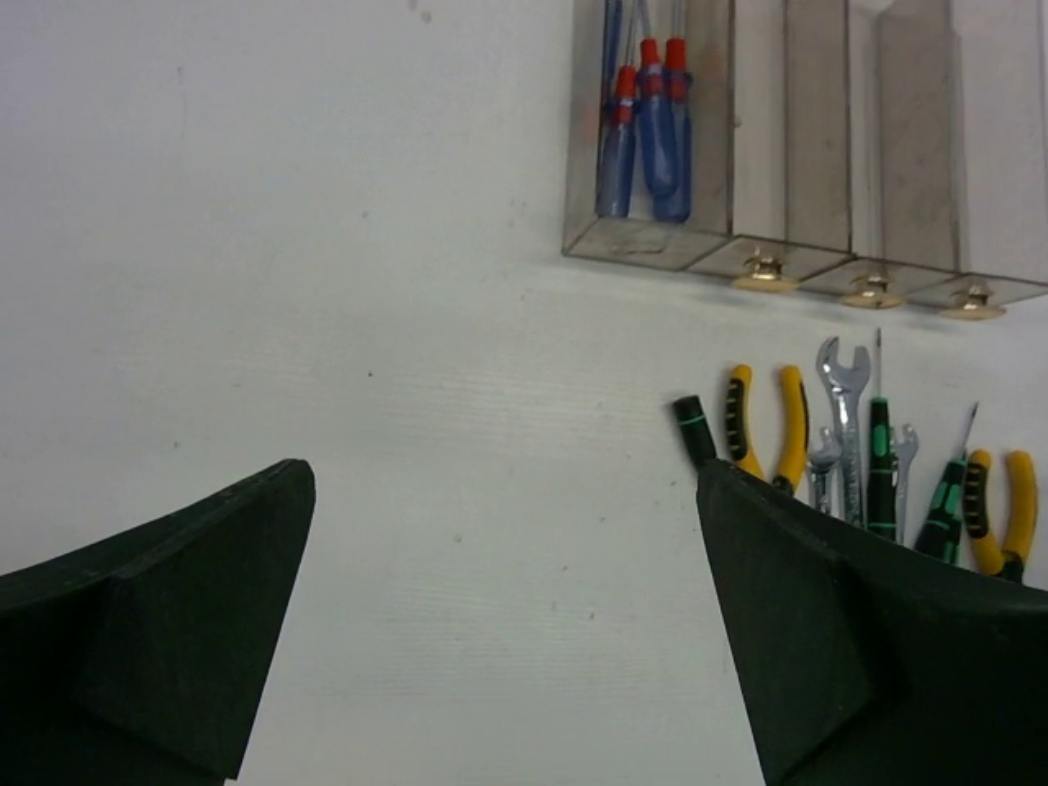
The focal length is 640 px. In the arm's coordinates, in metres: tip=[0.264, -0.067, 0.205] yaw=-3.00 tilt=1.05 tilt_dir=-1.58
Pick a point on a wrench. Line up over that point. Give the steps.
Wrench: pixel (842, 380)
Spot straight below the gripper: (423, 485)
Gap right in the image ≈ 0.272 m
Gap up in the image ≈ 0.066 m
Image right, in the arm's axes = (cos(yaw), sin(yaw)) = (cos(-3.00), sin(-3.00)) = (-0.990, -0.141)
Image up, in the arm's axes = (-sin(yaw), cos(yaw)) = (0.141, -0.990)
Move = gap right * image right + gap up * image up = 0.272 * (-0.990, -0.141) + 0.066 * (0.141, -0.990) = (-0.260, -0.104) m
Target = tip + move = (0.264, -0.067) + (-0.260, -0.104) = (0.004, -0.171) m
Length of the move = sqrt((-0.260)^2 + (-0.104)^2) = 0.280 m
Lined up already (within 0.02 m)? 0.280 >= 0.02, so no
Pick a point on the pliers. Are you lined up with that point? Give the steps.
Pliers: pixel (791, 385)
Spot straight below the gripper: (423, 485)
Gap right in the image ≈ 0.227 m
Gap up in the image ≈ 0.061 m
Image right, in the arm's axes = (cos(yaw), sin(yaw)) = (cos(-3.00), sin(-3.00)) = (-0.990, -0.141)
Image up, in the arm's axes = (-sin(yaw), cos(yaw)) = (0.141, -0.990)
Move = gap right * image right + gap up * image up = 0.227 * (-0.990, -0.141) + 0.061 * (0.141, -0.990) = (-0.216, -0.092) m
Target = tip + move = (0.264, -0.067) + (-0.216, -0.092) = (0.048, -0.159) m
Length of the move = sqrt((-0.216)^2 + (-0.092)^2) = 0.235 m
Lined up (within 0.02 m)? 0.235 >= 0.02, so no
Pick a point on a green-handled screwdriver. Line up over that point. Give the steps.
Green-handled screwdriver: pixel (940, 533)
Spot straight below the gripper: (423, 485)
Gap right in the image ≈ 0.339 m
Gap up in the image ≈ -0.034 m
Image right, in the arm's axes = (cos(yaw), sin(yaw)) = (cos(-3.00), sin(-3.00)) = (-0.990, -0.141)
Image up, in the arm's axes = (-sin(yaw), cos(yaw)) = (0.141, -0.990)
Move = gap right * image right + gap up * image up = 0.339 * (-0.990, -0.141) + (-0.034) * (0.141, -0.990) = (-0.340, -0.014) m
Target = tip + move = (0.264, -0.067) + (-0.340, -0.014) = (-0.076, -0.081) m
Length of the move = sqrt((-0.340)^2 + (-0.014)^2) = 0.340 m
Lined up already (within 0.02 m)? 0.340 >= 0.02, so no
